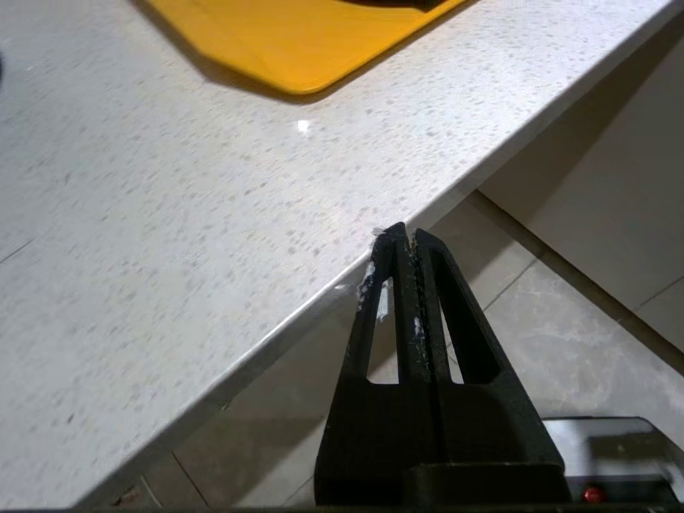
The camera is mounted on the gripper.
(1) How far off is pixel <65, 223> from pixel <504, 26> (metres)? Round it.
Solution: 0.35m
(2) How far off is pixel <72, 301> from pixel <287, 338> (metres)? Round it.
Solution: 0.13m
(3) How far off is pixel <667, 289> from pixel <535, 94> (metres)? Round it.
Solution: 0.78m
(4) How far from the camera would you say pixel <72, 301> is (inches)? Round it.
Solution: 11in
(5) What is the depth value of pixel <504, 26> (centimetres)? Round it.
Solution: 36cm
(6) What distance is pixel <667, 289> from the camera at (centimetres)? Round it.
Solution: 89cm
